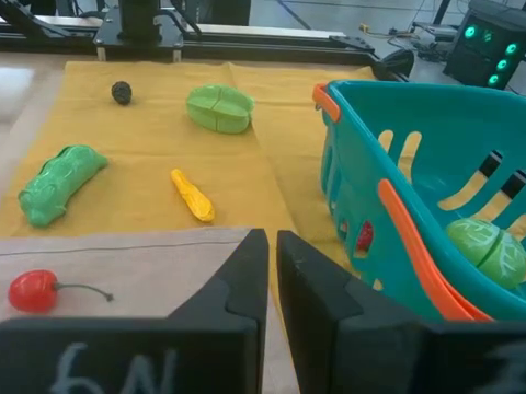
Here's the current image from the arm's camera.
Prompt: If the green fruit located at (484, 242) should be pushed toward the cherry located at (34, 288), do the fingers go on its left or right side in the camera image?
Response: right

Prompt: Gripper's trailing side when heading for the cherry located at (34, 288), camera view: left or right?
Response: right

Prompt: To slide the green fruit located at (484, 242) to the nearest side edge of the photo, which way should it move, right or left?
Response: right

